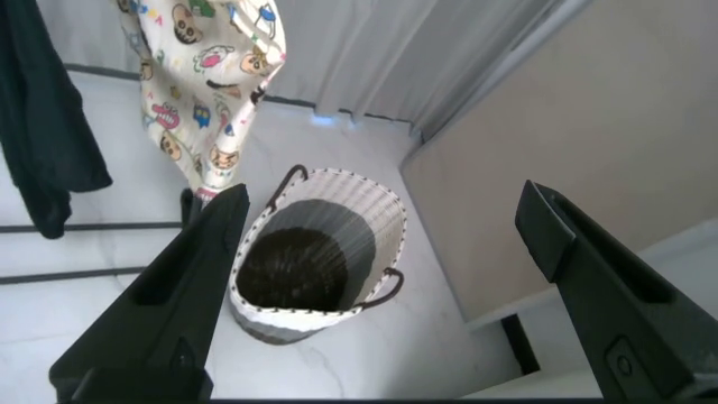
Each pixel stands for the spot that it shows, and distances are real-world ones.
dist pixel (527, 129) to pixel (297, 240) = 3.0 feet
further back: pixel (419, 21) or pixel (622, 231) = Pixel (419, 21)
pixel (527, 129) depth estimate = 4.4 feet
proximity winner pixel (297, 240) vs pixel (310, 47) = Pixel (297, 240)
